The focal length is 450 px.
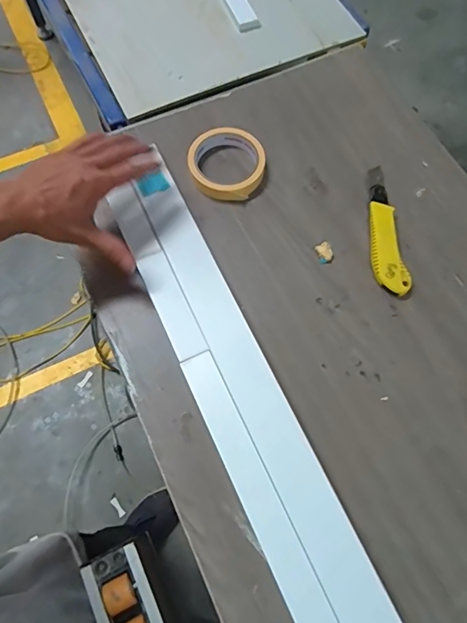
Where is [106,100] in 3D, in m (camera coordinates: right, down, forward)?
(-0.297, -0.494, 1.057)

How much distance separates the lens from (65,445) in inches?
52.41

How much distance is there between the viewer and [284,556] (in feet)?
1.367

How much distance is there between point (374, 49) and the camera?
6.307 ft

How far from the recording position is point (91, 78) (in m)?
1.080

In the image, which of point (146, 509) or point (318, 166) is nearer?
point (318, 166)

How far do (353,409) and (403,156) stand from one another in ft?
1.127

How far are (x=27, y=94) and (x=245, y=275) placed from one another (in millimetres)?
1792

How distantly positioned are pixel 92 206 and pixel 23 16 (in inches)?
83.50

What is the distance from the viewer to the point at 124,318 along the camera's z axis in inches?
20.26

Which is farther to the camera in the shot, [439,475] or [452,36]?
[452,36]

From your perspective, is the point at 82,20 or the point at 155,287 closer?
the point at 155,287

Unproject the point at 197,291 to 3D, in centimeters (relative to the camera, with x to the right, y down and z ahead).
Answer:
(-4.1, -2.3, 50.7)

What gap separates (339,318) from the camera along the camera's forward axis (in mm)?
515

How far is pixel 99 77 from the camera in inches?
42.46

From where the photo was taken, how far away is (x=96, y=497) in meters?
1.283

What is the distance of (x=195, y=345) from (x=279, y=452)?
0.139 meters

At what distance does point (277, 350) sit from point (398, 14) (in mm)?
2178

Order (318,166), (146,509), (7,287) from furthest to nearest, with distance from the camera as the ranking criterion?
(7,287)
(146,509)
(318,166)

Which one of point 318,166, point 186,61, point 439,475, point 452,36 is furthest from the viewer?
point 452,36

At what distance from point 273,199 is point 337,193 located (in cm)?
8.0

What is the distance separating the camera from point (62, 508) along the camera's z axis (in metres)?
1.260

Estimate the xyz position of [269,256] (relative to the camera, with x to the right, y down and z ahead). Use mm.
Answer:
(43, -66, 537)
